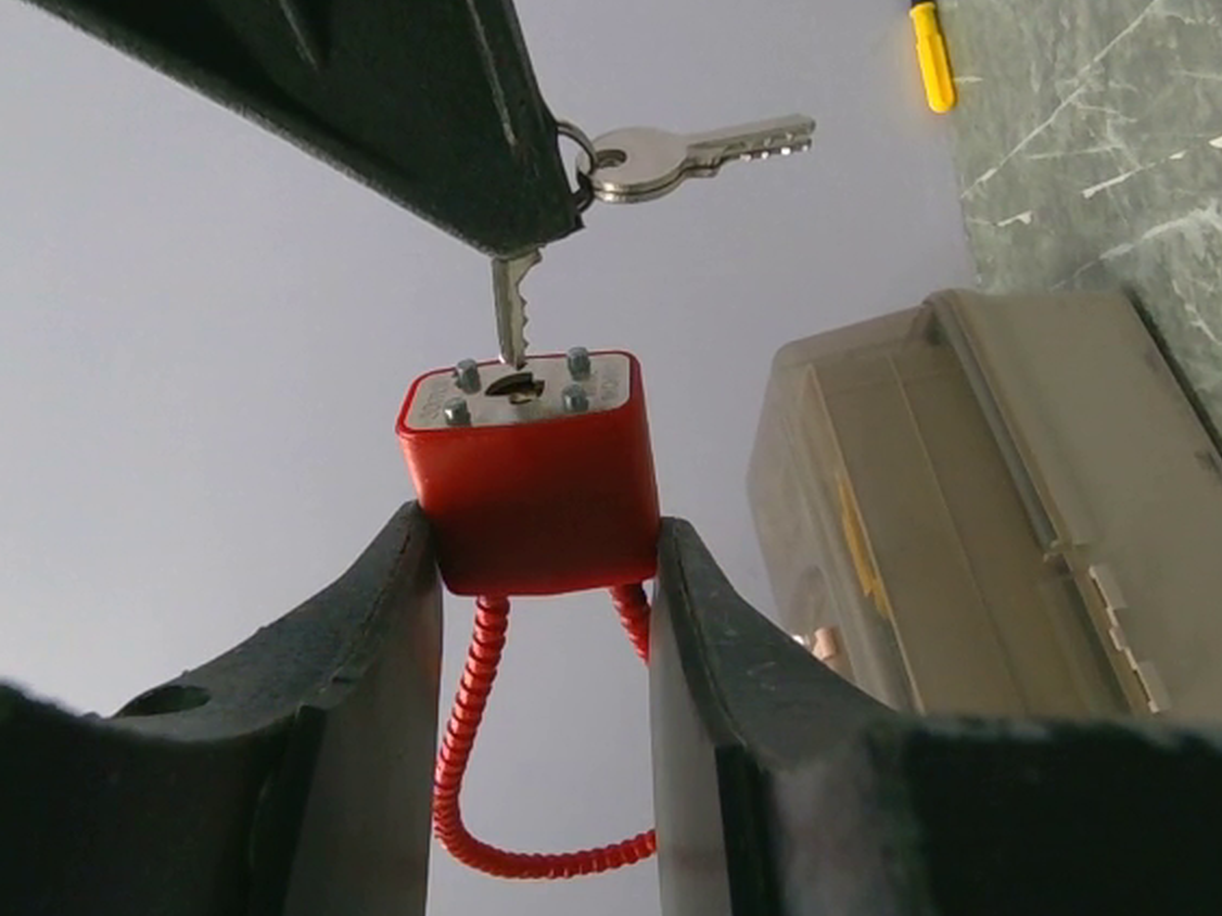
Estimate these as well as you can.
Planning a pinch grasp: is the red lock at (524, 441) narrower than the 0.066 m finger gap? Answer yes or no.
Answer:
Yes.
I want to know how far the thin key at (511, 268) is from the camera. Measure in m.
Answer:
Roughly 0.129 m from the viewpoint.
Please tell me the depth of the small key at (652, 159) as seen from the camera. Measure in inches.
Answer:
About 4.9 in.
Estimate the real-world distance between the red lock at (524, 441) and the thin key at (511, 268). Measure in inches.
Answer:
About 1.0 in.
